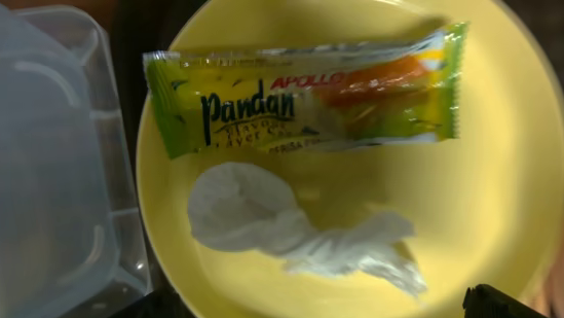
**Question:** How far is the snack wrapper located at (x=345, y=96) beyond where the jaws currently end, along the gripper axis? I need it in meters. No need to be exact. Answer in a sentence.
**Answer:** Projected onto the approach axis, the distance from the fingertips to the snack wrapper located at (x=345, y=96) comes to 0.09 m.

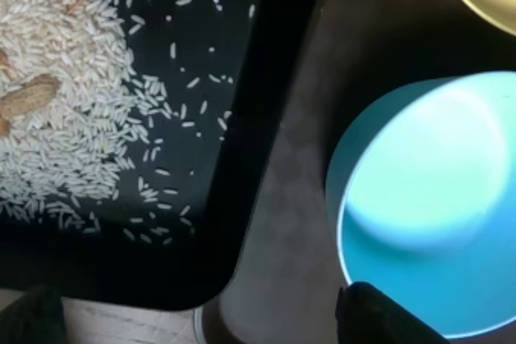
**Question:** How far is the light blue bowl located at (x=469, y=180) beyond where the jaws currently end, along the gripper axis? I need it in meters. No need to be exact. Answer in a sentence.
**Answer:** Projected onto the approach axis, the distance from the fingertips to the light blue bowl located at (x=469, y=180) comes to 0.14 m.

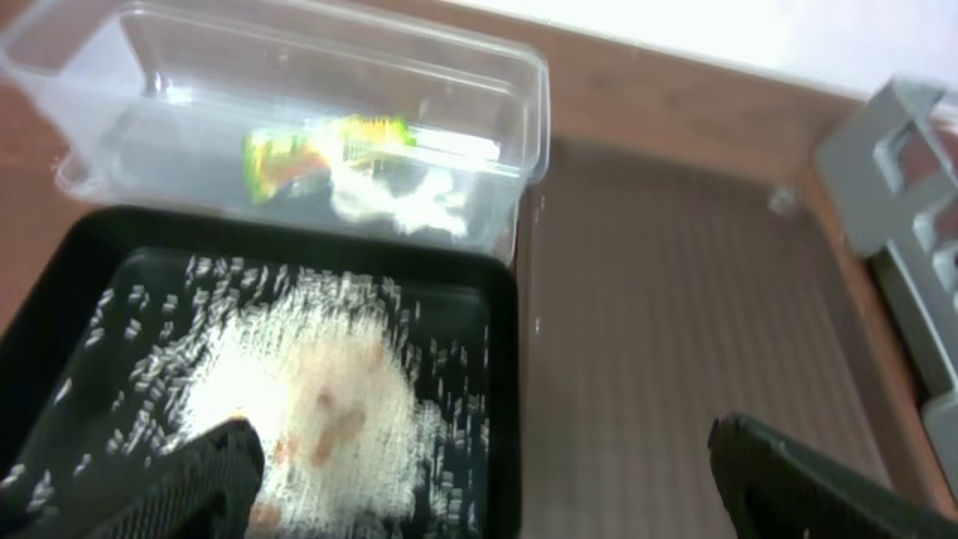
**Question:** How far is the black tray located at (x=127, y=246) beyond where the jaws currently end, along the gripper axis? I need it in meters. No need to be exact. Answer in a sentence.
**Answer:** Projected onto the approach axis, the distance from the fingertips to the black tray located at (x=127, y=246) comes to 0.22 m.

